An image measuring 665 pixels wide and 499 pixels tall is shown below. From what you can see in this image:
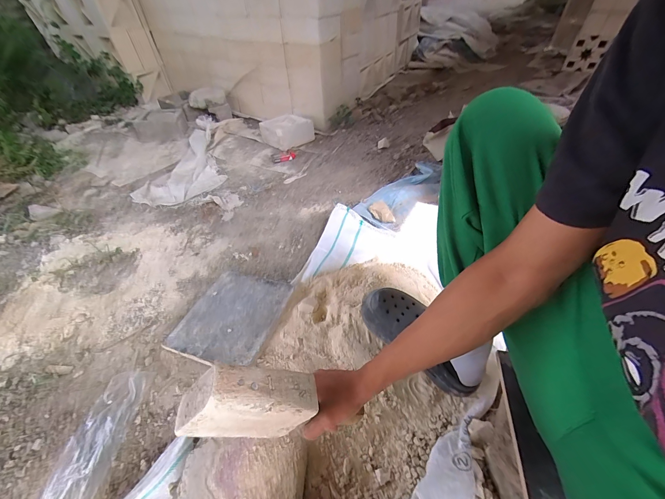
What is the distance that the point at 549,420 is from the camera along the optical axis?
0.33 m

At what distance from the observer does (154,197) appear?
1043mm

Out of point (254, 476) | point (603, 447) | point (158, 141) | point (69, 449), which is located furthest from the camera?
point (158, 141)

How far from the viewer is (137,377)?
1.992 feet

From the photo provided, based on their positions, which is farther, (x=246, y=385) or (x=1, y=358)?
(x=1, y=358)

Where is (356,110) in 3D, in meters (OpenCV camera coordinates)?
(0.141, -0.815, 1.650)

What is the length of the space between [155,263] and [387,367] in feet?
2.54

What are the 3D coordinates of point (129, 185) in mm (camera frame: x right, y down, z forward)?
(-824, -259, 1142)

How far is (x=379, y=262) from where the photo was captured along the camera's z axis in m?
0.83

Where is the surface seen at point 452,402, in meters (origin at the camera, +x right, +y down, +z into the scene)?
(0.241, 0.307, 0.564)

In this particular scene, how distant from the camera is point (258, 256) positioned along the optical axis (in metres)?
0.87

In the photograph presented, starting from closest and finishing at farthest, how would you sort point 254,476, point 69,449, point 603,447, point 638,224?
point 638,224 → point 603,447 → point 254,476 → point 69,449

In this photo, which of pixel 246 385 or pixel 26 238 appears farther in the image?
pixel 26 238

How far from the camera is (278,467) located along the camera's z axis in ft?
1.48

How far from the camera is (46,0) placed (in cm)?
129.0

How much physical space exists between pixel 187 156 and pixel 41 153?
554 mm

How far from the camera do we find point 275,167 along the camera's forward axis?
124.7cm

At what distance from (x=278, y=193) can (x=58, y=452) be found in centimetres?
87.7

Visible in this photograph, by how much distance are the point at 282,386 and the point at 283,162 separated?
1.09m

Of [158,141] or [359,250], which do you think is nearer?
[359,250]

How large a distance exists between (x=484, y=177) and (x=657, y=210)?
178mm

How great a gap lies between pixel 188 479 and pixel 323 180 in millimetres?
972

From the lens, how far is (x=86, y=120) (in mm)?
1447
